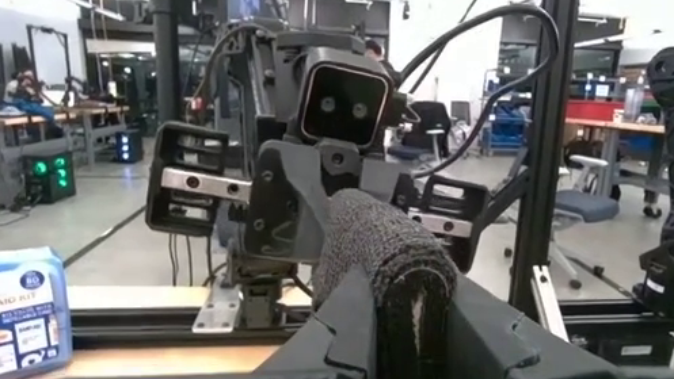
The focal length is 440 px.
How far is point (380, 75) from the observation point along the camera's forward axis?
0.804 ft

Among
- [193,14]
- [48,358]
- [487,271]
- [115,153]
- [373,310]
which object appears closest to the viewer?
[373,310]

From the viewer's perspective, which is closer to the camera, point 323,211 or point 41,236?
point 323,211

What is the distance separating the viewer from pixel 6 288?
18.38 inches

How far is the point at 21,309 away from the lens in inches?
18.79

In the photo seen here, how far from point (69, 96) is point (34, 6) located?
103.6cm

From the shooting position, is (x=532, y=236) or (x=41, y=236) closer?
(x=532, y=236)

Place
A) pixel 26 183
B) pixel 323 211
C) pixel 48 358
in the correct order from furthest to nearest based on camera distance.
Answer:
pixel 26 183 > pixel 48 358 > pixel 323 211

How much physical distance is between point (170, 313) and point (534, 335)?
2.033 ft

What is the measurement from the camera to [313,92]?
244 millimetres

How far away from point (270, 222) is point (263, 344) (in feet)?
1.299

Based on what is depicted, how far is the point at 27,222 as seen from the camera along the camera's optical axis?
3.744 m

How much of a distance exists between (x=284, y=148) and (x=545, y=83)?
0.444 meters

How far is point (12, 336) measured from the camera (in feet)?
1.564

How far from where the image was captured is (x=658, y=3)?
15.616 ft

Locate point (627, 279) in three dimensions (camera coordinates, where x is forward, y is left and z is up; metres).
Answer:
(2.829, -1.966, -0.611)

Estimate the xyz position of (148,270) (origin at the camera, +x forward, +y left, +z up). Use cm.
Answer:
(295.0, 124.1, -53.5)

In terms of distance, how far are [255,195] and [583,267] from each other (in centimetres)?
340.6

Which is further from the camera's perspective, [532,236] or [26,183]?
[26,183]

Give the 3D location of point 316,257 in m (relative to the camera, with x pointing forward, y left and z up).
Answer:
(0.185, 0.008, -0.029)

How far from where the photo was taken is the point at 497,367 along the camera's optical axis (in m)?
0.060

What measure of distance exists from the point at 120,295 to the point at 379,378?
0.700 m

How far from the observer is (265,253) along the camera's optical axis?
0.738 ft
